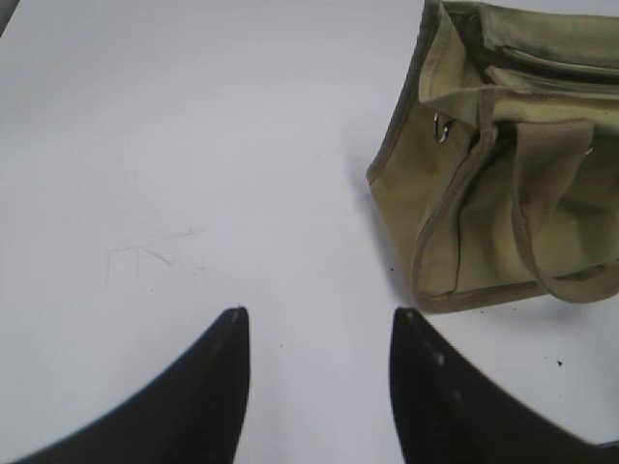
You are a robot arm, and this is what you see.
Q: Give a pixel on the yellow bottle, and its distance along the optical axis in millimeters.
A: I don't see a yellow bottle.
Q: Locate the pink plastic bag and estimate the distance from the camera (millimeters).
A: This photo doesn't show any pink plastic bag.
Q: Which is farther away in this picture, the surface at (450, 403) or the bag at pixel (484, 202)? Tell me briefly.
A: The bag at pixel (484, 202), I'd say.
